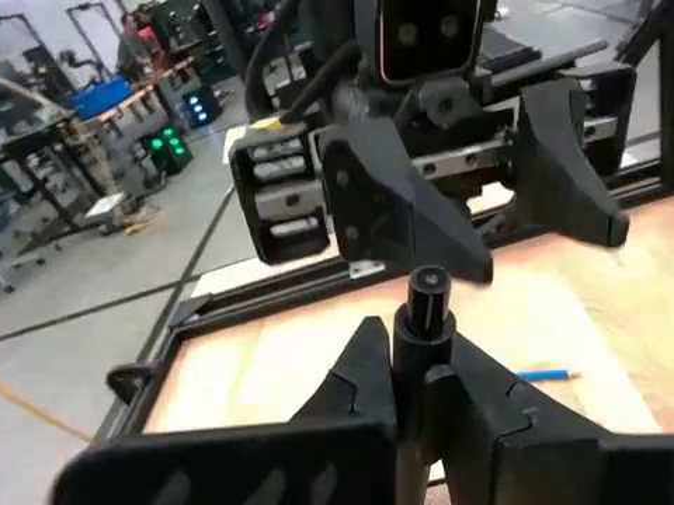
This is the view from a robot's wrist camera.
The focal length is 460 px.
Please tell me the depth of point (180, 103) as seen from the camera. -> About 536 cm from the camera.
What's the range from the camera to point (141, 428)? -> It's 58 cm away.
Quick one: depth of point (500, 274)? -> I'd say 56 cm.
